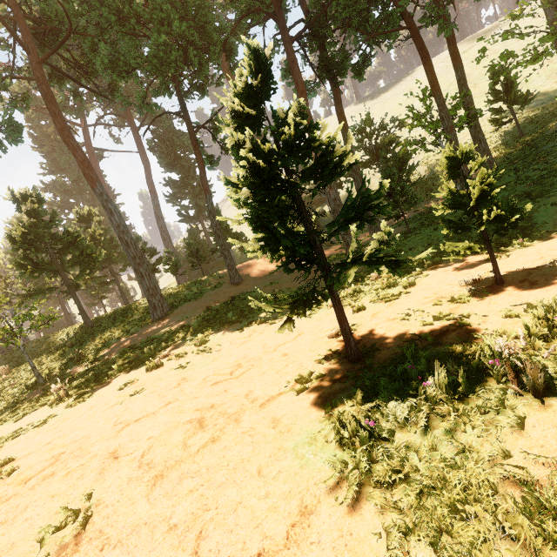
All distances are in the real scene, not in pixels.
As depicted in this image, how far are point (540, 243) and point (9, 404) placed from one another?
23902 millimetres

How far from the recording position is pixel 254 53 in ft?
15.7

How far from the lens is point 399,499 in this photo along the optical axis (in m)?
2.74

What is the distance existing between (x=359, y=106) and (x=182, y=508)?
85.4 m

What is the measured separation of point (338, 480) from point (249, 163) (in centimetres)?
444

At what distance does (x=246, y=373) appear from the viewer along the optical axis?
24.1 feet

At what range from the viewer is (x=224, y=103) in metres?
4.71

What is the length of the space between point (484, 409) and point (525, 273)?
5.54 metres

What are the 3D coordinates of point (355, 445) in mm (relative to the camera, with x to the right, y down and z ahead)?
(1008, 2181, 3645)

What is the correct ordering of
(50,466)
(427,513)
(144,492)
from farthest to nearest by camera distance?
(50,466) → (144,492) → (427,513)

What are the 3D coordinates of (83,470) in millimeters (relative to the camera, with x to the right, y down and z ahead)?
(-3327, 3268, 4742)

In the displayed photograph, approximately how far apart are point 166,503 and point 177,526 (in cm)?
45

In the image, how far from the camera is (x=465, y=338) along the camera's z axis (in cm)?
516

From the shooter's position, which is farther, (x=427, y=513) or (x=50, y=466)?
(x=50, y=466)

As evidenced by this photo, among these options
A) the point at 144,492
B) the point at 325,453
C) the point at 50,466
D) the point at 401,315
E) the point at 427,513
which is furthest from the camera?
the point at 401,315

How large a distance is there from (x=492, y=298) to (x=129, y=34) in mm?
20935

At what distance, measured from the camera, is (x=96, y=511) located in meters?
3.84

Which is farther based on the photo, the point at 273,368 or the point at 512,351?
the point at 273,368

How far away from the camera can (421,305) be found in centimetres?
754

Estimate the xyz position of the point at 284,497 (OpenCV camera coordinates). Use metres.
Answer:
(0.07, 2.56, 3.26)

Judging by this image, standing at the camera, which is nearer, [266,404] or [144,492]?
[144,492]

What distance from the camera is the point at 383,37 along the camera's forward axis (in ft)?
56.8

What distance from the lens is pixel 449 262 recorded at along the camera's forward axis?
10938mm
